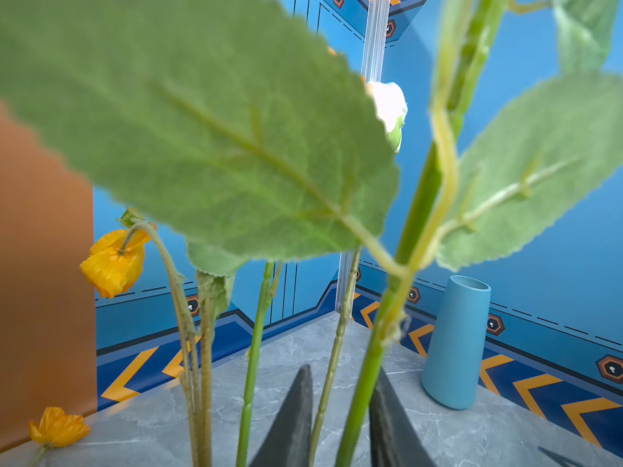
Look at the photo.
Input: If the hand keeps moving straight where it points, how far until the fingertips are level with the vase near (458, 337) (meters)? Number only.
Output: 0.273
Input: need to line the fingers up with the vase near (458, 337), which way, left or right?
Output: right
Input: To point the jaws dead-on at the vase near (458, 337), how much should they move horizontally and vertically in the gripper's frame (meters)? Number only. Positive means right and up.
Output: (0.214, -0.286)
